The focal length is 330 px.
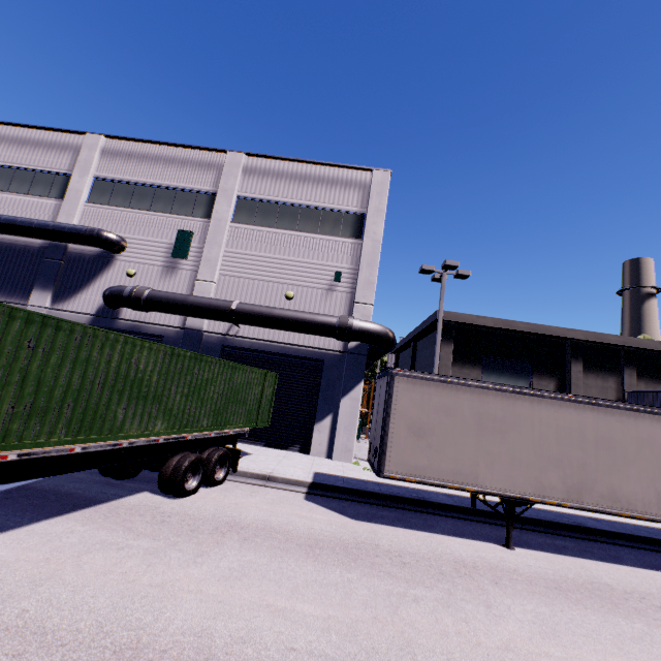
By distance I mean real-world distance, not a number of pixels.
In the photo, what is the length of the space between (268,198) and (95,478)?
14429 mm

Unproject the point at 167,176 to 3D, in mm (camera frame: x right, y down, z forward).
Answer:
(-8859, -8409, 18000)

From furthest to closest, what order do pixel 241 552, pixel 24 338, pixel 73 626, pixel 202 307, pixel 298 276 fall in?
pixel 298 276 > pixel 202 307 > pixel 241 552 > pixel 24 338 > pixel 73 626

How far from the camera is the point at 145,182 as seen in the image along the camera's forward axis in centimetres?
1794

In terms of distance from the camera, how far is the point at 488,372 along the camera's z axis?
26109mm

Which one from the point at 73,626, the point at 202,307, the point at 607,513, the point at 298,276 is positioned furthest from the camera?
the point at 298,276

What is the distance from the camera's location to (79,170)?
58.6 feet

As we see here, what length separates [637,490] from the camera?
27.4 ft

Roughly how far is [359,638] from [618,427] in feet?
27.9

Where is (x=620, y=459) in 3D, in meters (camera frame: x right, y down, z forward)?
(7.46, 3.31, 8.51)

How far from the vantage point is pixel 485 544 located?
27.3 feet

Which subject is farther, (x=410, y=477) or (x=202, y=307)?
(x=202, y=307)

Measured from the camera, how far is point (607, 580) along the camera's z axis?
7309mm

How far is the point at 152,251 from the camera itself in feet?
56.2

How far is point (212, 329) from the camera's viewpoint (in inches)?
642

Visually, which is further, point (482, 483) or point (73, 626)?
point (482, 483)

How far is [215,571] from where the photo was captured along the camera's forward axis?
211 inches

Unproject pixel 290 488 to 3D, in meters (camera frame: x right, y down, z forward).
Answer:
(-1.24, 4.93, 10.34)

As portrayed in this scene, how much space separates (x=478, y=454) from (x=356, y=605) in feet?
16.4

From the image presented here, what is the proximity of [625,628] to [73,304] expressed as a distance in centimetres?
2195

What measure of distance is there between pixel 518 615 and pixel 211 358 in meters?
8.59

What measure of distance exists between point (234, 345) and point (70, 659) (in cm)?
1313

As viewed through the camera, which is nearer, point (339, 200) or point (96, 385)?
point (96, 385)
